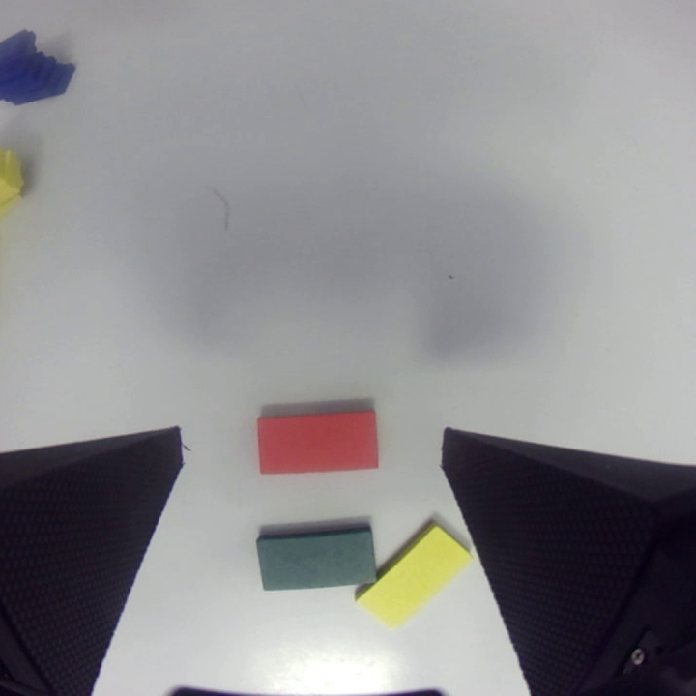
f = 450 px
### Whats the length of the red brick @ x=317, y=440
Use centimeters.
4.1 cm end to end.

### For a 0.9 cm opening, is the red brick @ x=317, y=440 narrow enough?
no

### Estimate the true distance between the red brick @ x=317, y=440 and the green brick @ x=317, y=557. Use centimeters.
Just about 4.3 cm.

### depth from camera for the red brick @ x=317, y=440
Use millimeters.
151 mm from the camera.

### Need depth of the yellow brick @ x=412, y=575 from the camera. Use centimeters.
The yellow brick @ x=412, y=575 sits about 13.9 cm away.

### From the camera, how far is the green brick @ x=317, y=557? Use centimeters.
Close to 14.3 cm.

